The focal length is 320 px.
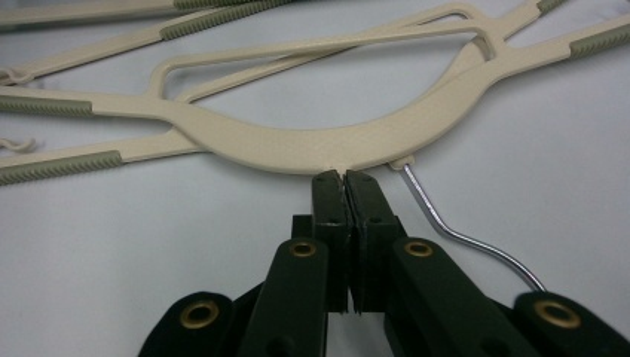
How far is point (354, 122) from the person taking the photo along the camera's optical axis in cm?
13.2

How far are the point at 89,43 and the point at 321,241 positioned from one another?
18.1 cm

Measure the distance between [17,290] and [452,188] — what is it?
0.153 metres

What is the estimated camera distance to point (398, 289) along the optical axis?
2.47 inches

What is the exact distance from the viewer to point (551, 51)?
0.134m

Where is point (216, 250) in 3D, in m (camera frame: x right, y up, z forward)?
(-0.033, -0.024, 0.109)

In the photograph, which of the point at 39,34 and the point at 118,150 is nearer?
the point at 118,150

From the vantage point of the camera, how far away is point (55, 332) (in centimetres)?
10.0

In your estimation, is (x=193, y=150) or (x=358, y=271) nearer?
(x=358, y=271)

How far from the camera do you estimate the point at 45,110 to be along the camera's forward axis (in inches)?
5.72

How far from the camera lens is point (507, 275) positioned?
0.319ft

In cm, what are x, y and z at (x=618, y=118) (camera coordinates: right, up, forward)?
(11.6, 2.3, 12.2)

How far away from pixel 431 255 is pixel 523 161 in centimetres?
7.7

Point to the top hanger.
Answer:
[335,149]

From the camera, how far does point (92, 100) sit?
0.140 metres

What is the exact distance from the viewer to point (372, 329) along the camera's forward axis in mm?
91

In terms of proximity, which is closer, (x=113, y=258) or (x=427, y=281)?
(x=427, y=281)

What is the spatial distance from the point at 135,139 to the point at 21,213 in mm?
50
